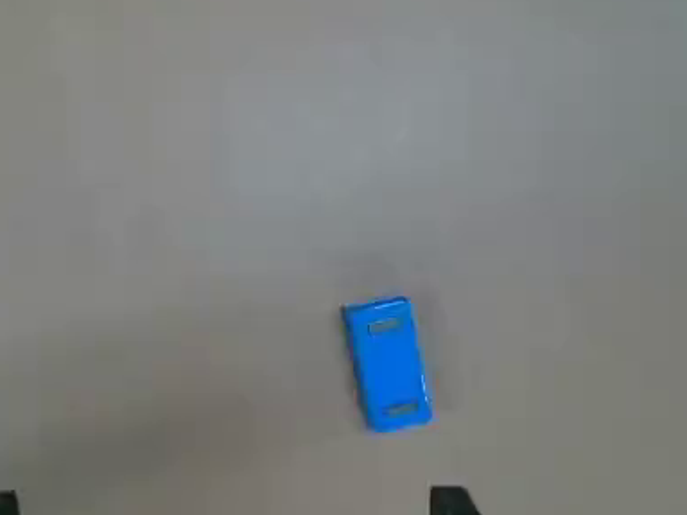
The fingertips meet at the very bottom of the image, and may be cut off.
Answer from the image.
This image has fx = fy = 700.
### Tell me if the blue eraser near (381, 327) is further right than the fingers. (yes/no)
yes

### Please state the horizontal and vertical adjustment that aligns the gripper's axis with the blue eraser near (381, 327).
right by 99 mm, down by 59 mm

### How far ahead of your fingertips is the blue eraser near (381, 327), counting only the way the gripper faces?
about 416 mm

